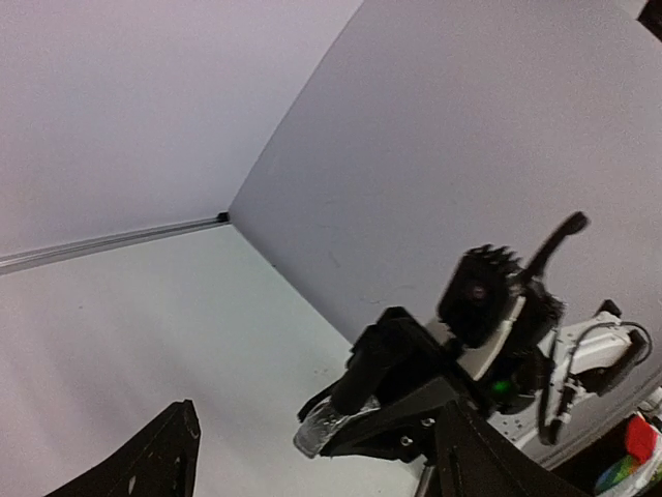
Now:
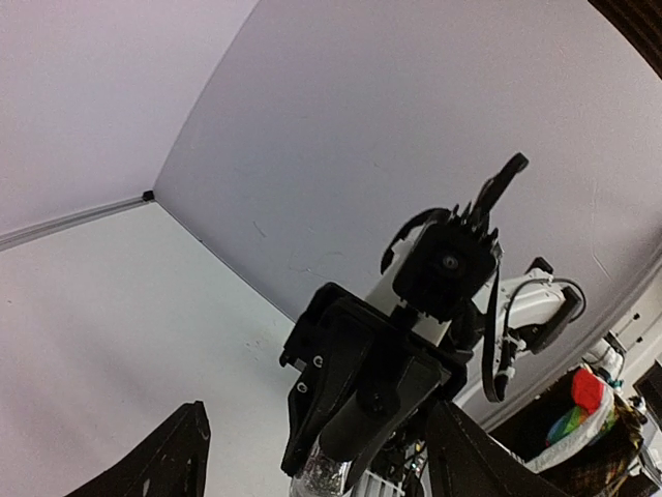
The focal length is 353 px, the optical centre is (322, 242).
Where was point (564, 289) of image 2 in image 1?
[630, 332]
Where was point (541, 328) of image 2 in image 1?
[606, 371]
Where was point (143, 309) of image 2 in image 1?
[214, 328]
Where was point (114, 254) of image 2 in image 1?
[187, 271]
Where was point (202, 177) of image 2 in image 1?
[278, 203]
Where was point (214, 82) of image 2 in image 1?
[294, 110]
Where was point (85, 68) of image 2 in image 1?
[171, 87]
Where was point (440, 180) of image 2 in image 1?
[515, 219]
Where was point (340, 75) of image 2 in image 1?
[421, 109]
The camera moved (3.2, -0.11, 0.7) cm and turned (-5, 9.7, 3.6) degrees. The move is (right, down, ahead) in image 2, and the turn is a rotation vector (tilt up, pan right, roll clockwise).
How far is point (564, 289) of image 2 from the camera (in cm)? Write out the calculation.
Match in image 1: (630, 332)
Lens distortion: too large to triangulate
Depth by eye ≈ 40.0 cm
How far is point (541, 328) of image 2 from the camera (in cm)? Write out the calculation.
Match in image 1: (606, 371)
Lens distortion: too large to triangulate
Depth by eye ≈ 41.0 cm
